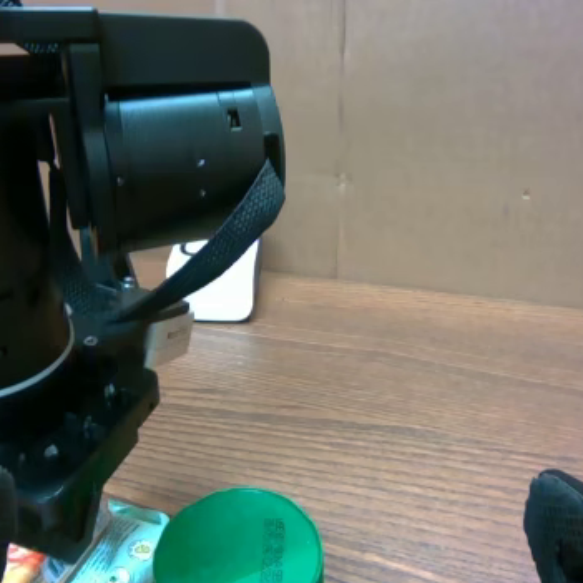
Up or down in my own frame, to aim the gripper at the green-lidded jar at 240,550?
Move down.
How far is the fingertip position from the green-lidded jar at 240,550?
128 mm, roughly.
